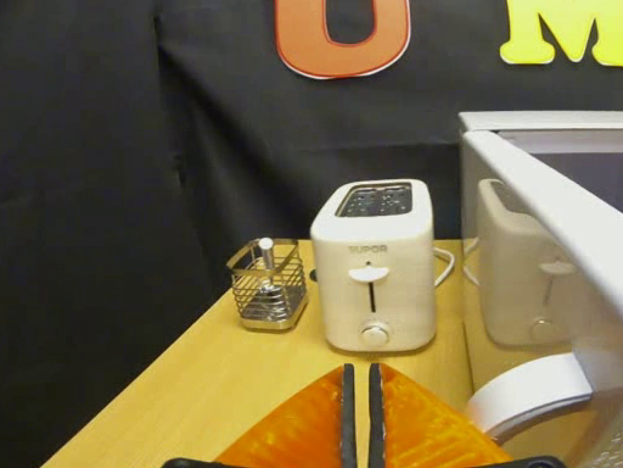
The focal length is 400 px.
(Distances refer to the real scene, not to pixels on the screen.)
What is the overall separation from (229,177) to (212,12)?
0.39m

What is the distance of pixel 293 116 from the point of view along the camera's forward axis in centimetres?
70.1

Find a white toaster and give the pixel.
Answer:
(374,265)

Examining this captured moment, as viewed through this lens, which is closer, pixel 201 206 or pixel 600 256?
pixel 600 256

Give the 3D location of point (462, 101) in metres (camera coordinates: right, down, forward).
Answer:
(0.275, -0.276, 0.638)

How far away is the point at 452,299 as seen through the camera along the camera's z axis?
465 mm

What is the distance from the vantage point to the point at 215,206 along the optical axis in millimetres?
797

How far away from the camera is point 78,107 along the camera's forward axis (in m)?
0.57

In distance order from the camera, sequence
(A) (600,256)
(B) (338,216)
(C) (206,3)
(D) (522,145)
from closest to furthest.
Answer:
(A) (600,256) → (D) (522,145) → (B) (338,216) → (C) (206,3)

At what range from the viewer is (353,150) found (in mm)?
701

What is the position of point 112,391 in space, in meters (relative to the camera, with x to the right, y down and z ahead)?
(-0.432, 0.380, 0.687)

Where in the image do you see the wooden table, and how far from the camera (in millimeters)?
(170,411), 327 millimeters

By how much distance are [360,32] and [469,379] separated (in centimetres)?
66.5

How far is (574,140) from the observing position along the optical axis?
28.8 centimetres

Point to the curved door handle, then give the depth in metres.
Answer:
(527, 393), 0.106 metres

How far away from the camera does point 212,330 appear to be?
467 millimetres

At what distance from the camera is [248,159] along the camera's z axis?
748mm

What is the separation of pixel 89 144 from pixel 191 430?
0.56m

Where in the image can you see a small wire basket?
[268, 285]

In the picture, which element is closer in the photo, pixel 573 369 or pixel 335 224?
pixel 573 369

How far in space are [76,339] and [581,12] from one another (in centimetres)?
121.7
